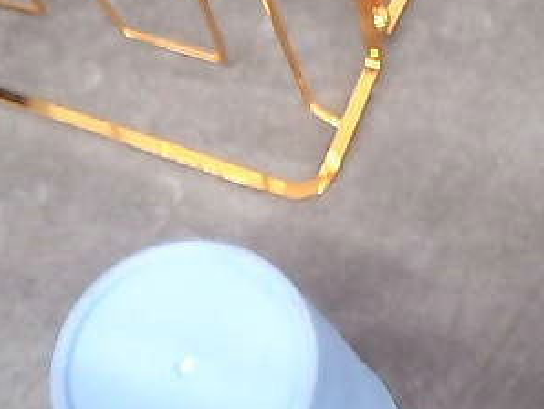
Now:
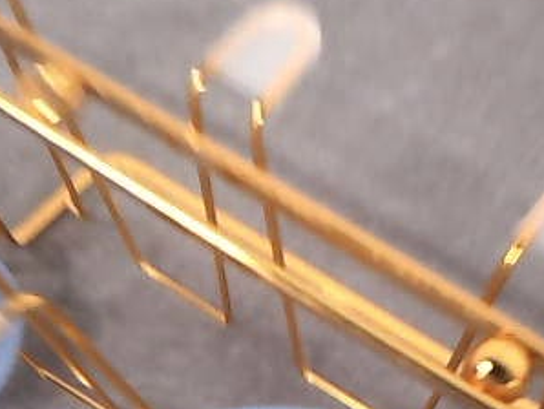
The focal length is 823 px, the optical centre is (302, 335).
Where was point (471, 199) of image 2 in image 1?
out of view
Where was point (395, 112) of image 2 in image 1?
out of view
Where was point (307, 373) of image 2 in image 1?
out of view
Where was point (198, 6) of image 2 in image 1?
out of view
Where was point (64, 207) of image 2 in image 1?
out of view
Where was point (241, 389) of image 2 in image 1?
out of view
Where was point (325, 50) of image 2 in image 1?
out of view
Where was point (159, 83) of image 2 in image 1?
out of view
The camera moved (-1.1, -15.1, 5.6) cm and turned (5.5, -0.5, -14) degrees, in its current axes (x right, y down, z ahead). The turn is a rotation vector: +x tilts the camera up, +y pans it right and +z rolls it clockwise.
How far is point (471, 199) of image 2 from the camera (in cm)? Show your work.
In image 1: out of view, so can't triangulate
Depth ~ 32.7 cm
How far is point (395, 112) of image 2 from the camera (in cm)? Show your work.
In image 1: out of view, so can't triangulate
Depth ~ 34.9 cm
